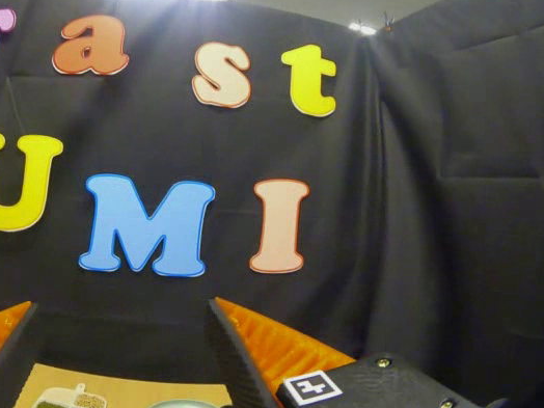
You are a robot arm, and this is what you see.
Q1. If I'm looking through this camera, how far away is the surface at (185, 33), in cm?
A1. 88.0 centimetres

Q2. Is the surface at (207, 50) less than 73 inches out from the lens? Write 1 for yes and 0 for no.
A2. 1

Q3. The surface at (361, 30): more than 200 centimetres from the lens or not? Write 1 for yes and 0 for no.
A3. 0

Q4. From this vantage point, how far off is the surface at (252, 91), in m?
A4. 0.949 metres

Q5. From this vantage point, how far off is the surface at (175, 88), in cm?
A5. 85.9 centimetres

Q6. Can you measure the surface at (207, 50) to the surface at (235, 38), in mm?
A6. 114 millimetres

